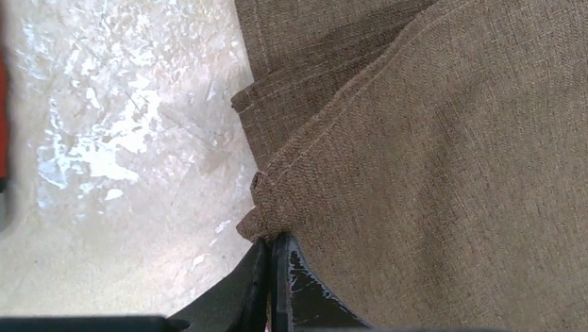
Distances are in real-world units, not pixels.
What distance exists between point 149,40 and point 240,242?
105 millimetres

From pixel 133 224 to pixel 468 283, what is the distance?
0.171 m

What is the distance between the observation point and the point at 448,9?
0.183 meters

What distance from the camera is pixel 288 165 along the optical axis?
15.1cm

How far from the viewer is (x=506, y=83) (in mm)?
189

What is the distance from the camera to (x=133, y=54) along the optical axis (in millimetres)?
183

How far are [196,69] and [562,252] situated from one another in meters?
0.209

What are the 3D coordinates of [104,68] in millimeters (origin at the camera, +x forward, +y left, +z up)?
(184, 85, 44)

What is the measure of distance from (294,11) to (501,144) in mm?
117

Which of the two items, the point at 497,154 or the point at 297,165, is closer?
the point at 297,165

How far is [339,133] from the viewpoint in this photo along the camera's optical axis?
0.164m

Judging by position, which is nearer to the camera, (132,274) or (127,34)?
(127,34)

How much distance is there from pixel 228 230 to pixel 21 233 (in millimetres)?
100

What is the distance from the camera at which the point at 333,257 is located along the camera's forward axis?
180mm

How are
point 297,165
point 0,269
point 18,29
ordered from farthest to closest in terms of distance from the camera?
1. point 0,269
2. point 18,29
3. point 297,165

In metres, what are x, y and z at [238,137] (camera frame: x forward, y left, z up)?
(0.195, 0.027, 0.014)

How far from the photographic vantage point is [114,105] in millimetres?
187

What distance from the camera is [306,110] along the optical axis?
7.52 inches

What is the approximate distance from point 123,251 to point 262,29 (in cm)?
12.8

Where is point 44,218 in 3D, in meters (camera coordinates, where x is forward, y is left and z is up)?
(0.195, 0.120, -0.025)

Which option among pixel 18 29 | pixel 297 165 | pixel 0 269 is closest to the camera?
pixel 297 165

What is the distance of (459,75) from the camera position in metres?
0.187

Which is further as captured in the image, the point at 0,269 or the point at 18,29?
the point at 0,269
